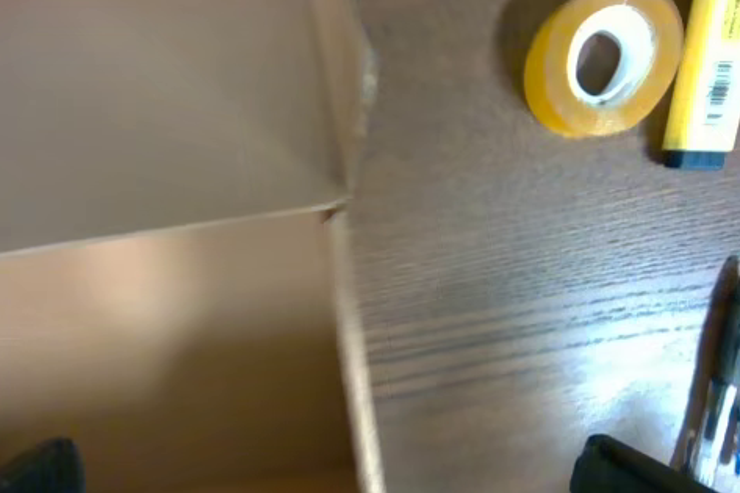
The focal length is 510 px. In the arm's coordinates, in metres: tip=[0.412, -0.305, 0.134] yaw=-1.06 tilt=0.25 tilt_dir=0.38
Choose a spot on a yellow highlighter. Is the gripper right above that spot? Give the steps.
Yellow highlighter: at (720, 71)
Where the gripper would land: (325, 292)
Offset right in the image ~ 0.156 m
Offset up in the image ~ 0.096 m
Image right, in the arm's axes = (cos(yaw), sin(yaw)) = (cos(-1.06), sin(-1.06)) = (0.489, -0.872)
Image up, in the arm's axes = (-sin(yaw), cos(yaw)) = (0.872, 0.489)
Move = offset right * image right + offset up * image up = 0.156 * (0.489, -0.872) + 0.096 * (0.872, 0.489) = (0.160, -0.089) m
Goal = tip + move = (0.412, -0.305) + (0.160, -0.089) = (0.572, -0.394) m
Distance to move = sqrt(0.160**2 + (-0.089)**2) = 0.183 m
Lined up (within 0.02 m)? 0.183 >= 0.02, so no
